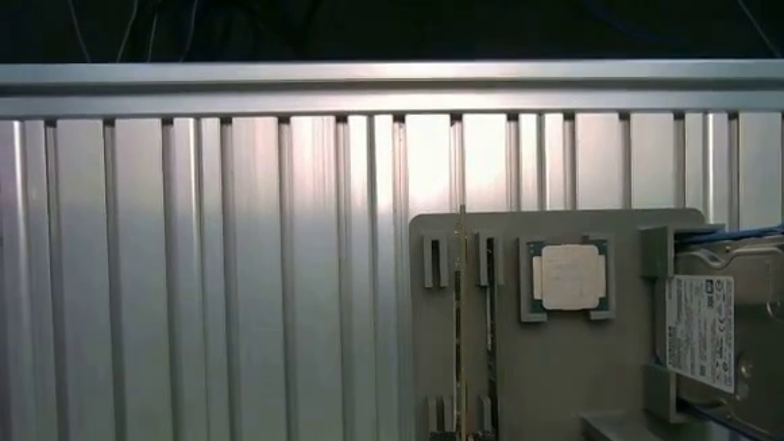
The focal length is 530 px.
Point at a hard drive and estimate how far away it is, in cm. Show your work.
Location: (760, 356)
Edge pixels: (757, 236), (757, 440)
Size in pixels = 440 - 236 = 204 px
Physical size ~ 10.1 cm
Depth = focal length * physical size / size in pixels = 530 * 10.1 / 204 = 26.2 cm
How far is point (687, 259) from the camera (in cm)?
31.8
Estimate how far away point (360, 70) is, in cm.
36.7
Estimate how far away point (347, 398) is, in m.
0.373
